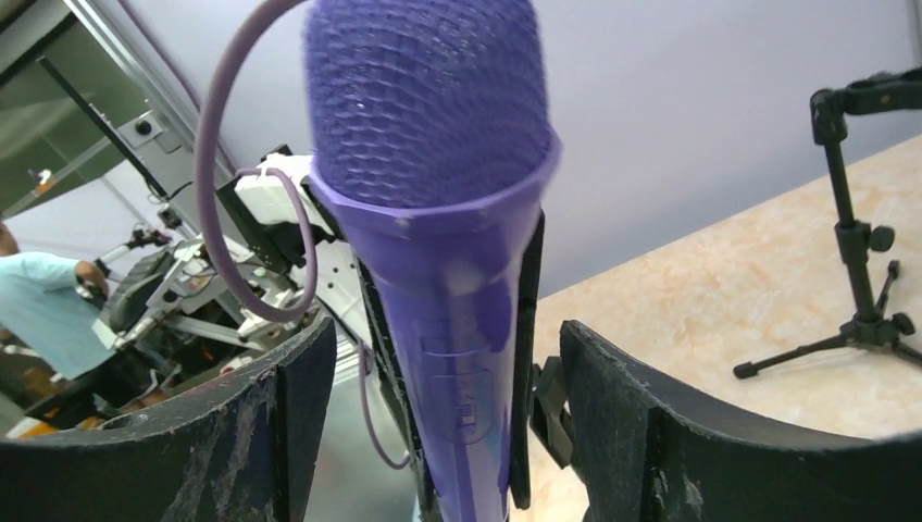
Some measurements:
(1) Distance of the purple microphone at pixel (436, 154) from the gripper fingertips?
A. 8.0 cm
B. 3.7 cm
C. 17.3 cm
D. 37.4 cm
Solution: A
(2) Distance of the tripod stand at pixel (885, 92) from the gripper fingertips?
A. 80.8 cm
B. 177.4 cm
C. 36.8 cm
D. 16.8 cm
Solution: C
